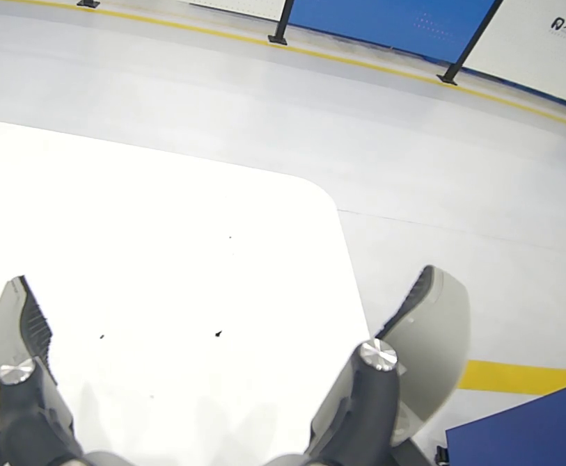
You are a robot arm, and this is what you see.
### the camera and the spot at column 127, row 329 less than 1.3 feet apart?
yes

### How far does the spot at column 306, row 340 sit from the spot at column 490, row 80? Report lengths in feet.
12.1 feet

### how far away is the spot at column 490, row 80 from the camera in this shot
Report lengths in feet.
The camera is 10.7 feet from the spot at column 490, row 80.

